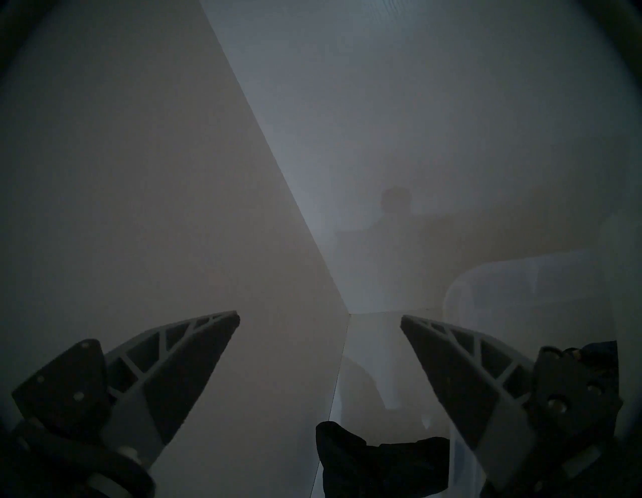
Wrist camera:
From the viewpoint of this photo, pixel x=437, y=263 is three hundred seventy-seven millimetres away.
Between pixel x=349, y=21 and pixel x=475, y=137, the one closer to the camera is pixel x=349, y=21.
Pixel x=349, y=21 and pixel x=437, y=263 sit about three hundred forty-two millimetres from each other.
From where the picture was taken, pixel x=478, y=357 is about sixty-eight millimetres away.
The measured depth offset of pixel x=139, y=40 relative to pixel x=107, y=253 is twenty millimetres.
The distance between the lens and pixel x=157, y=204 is one hundred seventy millimetres.
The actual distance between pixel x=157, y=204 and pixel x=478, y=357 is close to two hundred eight millimetres.
